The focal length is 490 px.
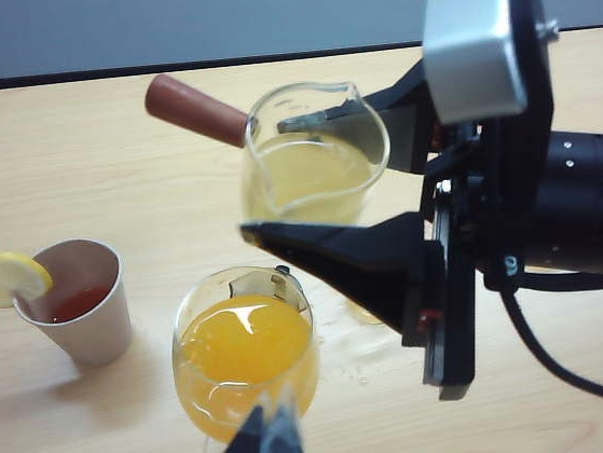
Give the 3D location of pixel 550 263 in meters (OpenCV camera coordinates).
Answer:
(0.101, 0.015, 0.196)

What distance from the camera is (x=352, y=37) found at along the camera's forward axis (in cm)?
207.4

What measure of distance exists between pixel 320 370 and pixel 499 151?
30.6 cm

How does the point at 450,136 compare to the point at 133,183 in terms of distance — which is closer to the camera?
the point at 450,136

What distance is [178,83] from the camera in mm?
213

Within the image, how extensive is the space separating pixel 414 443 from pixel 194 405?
22.9 cm

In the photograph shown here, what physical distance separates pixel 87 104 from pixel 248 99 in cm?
20.5

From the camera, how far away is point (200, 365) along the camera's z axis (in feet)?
0.768

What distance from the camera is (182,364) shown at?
232 millimetres

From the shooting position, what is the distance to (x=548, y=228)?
0.602 ft

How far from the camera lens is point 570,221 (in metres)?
0.180

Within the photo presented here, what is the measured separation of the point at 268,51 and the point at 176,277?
1724mm

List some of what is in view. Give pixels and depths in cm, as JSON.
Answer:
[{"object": "cup", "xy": [311, 160], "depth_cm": 20.8}, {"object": "goblet bowl", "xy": [243, 349], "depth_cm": 23.9}]

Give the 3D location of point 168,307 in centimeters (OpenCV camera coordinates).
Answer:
(-12.3, 7.6, 46.0)

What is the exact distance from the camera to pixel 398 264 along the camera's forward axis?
171 millimetres

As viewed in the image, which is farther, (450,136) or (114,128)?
(114,128)

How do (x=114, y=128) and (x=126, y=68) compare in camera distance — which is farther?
(x=126, y=68)

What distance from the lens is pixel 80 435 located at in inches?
15.18
